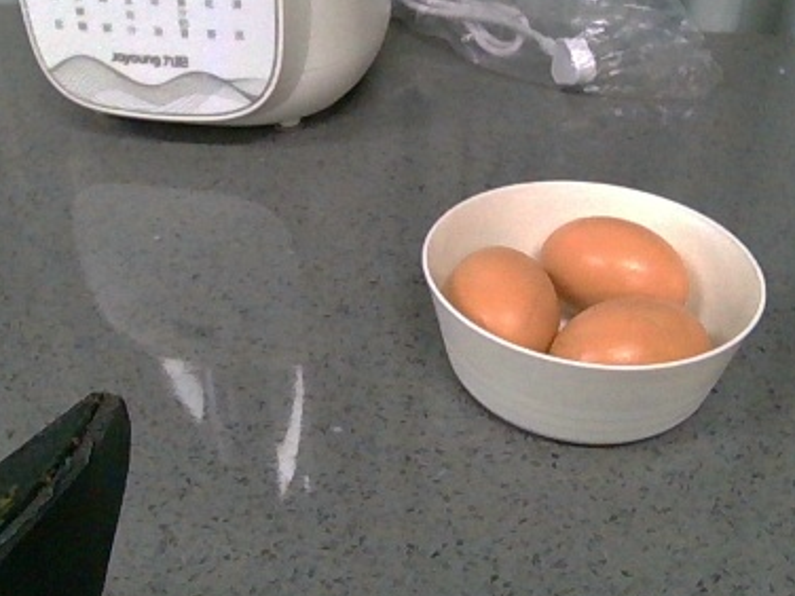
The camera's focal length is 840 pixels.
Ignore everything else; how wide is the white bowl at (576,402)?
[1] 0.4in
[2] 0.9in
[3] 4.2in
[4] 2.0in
3
